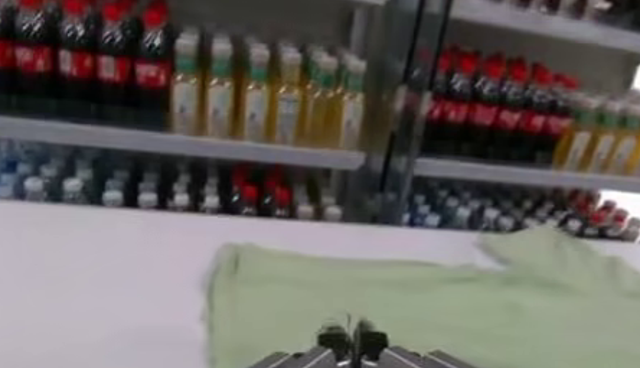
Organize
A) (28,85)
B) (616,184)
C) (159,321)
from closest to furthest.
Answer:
(159,321) < (28,85) < (616,184)

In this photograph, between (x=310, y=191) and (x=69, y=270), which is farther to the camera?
(x=310, y=191)

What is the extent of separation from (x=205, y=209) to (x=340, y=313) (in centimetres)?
73.6

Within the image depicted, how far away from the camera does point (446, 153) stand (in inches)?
46.43

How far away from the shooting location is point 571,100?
1177 mm

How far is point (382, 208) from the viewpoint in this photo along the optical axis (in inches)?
41.51

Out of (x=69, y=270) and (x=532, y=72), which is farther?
(x=532, y=72)

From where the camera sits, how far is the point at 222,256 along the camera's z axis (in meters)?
0.462

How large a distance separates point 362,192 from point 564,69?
2.824 feet

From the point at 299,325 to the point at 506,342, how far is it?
18.5cm

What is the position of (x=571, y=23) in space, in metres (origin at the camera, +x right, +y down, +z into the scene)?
(0.583, -0.369, 1.113)

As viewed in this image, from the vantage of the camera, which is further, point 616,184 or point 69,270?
point 616,184

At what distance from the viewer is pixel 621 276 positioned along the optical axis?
547 mm

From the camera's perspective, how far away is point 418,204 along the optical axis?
4.295 ft

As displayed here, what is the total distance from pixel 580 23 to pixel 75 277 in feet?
3.854

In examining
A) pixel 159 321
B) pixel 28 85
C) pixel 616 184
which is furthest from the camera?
pixel 616 184

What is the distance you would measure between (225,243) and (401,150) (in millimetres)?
608

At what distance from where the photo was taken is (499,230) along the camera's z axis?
127.0cm

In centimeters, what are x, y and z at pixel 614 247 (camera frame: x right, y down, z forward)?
(42.2, 9.1, 66.2)

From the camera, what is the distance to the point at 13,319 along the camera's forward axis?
1.128ft

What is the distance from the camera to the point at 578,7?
1151 millimetres

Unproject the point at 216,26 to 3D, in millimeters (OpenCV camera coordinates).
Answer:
(-264, -400, 1250)

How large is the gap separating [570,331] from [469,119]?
789 millimetres
